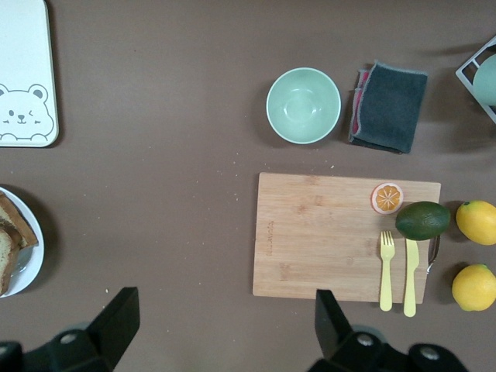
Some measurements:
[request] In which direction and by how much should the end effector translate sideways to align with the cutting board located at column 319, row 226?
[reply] Should be 5.6 inches to the right.
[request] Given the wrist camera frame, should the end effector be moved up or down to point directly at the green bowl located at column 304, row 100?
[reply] Needs to go up.
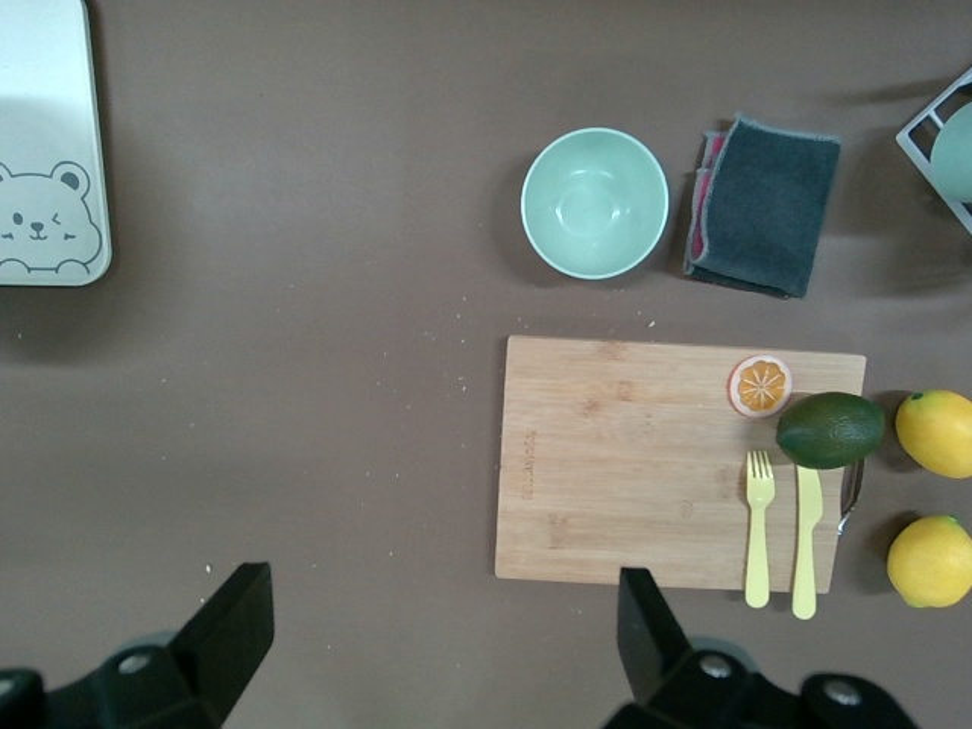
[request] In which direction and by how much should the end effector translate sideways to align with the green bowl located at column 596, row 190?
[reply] Should be 4.2 inches to the right.
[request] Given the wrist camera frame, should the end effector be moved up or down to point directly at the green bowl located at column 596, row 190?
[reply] Needs to go up.
